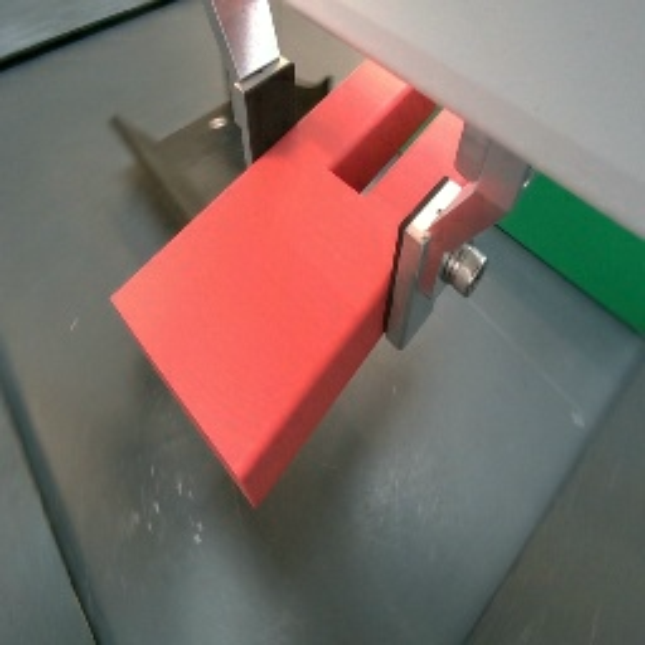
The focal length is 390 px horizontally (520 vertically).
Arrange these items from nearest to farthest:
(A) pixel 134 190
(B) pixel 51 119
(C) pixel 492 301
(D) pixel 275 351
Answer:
(D) pixel 275 351, (C) pixel 492 301, (A) pixel 134 190, (B) pixel 51 119

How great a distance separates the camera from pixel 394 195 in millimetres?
144

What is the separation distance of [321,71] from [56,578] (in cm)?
36.1

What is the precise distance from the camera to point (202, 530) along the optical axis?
19.6cm

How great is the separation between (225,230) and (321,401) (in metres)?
0.057

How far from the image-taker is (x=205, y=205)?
285 millimetres

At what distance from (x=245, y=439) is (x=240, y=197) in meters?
0.071

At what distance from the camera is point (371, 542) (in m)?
0.195

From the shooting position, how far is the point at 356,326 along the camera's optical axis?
124 millimetres

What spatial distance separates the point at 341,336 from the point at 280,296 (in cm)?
2.2

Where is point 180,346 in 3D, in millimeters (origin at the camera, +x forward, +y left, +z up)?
(121, 42, -6)

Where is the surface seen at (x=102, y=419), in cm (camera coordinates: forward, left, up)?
(21.9, 12.0, -4.1)

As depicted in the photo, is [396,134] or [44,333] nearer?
[396,134]

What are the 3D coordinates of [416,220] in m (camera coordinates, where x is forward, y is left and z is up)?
(0.114, -0.030, 0.022)

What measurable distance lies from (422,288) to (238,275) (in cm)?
6.0

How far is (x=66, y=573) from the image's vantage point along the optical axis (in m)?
0.176

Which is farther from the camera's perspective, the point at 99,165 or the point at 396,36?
the point at 99,165

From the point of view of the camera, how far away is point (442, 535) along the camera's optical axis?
19.8cm

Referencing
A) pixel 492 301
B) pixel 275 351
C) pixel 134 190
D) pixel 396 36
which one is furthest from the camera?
pixel 134 190

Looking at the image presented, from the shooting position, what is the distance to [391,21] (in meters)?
0.073

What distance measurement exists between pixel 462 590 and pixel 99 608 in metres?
0.170

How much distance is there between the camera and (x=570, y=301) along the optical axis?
10.47 inches

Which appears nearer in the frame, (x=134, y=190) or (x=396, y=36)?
(x=396, y=36)
